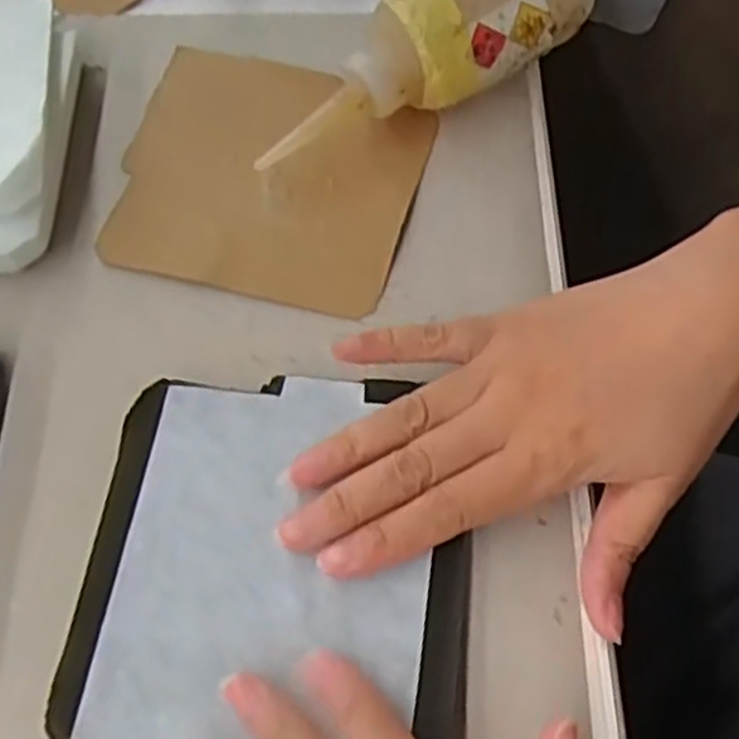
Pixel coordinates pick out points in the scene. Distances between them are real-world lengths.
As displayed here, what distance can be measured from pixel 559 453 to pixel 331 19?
0.872 feet

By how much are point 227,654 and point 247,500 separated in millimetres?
53

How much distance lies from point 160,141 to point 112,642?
22.5cm

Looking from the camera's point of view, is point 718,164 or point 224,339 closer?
point 224,339

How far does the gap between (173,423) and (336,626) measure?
99 millimetres

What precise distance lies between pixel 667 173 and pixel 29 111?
20.46 inches

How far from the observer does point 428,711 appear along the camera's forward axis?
28.3cm

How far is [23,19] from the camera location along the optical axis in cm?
40.1

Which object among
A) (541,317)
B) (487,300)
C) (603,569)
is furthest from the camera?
(487,300)

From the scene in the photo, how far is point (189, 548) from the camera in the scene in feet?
0.993

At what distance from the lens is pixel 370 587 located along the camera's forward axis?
29.5cm

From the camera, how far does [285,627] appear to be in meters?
0.290

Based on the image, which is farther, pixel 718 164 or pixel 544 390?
pixel 718 164

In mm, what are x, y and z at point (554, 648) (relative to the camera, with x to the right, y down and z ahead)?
(64, 96, 290)

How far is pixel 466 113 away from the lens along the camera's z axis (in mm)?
397

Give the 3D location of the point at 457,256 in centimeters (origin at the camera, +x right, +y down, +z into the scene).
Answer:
(3.8, -4.9, 36.4)

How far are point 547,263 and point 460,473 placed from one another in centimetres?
11.5

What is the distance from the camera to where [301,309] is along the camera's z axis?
35.7cm

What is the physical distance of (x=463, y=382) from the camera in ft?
1.010

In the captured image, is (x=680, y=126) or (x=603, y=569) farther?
(x=680, y=126)

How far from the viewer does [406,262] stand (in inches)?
14.30

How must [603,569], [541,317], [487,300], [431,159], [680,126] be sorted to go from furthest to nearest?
[680,126], [431,159], [487,300], [541,317], [603,569]

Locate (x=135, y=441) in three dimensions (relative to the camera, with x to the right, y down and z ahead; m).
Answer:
(-0.088, 0.027, 0.327)
